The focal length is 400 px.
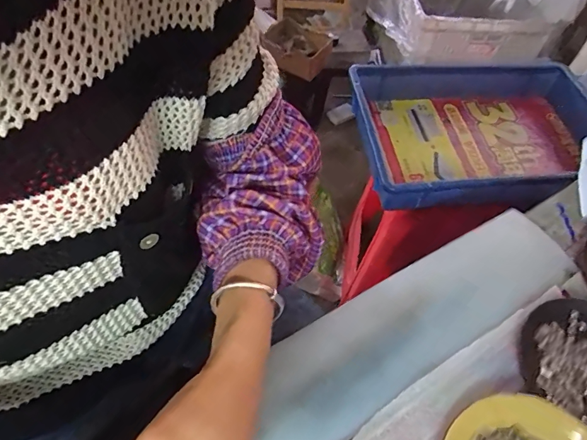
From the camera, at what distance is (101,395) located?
0.39 metres

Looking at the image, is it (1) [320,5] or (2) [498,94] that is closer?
(2) [498,94]

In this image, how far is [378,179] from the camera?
583 mm

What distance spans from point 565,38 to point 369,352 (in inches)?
53.29

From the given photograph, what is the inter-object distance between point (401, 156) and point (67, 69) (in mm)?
582

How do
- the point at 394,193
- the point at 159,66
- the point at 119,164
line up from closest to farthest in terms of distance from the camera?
the point at 159,66 → the point at 119,164 → the point at 394,193

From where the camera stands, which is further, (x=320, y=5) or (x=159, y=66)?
(x=320, y=5)

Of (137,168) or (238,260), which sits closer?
(137,168)

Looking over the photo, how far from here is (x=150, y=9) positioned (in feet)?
0.65

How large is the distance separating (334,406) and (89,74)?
0.27 meters

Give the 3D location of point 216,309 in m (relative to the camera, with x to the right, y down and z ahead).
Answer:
(-0.057, 0.066, 0.302)

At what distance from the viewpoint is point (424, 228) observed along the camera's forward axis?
0.66 meters

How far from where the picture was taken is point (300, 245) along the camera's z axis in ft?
1.08

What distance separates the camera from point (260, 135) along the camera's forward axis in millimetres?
309

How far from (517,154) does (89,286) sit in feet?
2.29

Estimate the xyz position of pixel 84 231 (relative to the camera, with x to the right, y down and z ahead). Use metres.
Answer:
(-0.116, 0.006, 0.231)

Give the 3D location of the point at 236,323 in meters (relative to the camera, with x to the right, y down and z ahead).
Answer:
(-0.034, 0.064, 0.249)

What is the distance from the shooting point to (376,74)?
2.288 ft

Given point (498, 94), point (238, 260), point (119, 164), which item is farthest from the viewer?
point (498, 94)

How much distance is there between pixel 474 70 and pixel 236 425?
0.78 metres

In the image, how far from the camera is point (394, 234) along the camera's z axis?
69.4 centimetres

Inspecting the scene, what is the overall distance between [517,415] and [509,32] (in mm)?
1374

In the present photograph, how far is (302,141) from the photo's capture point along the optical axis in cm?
33.6
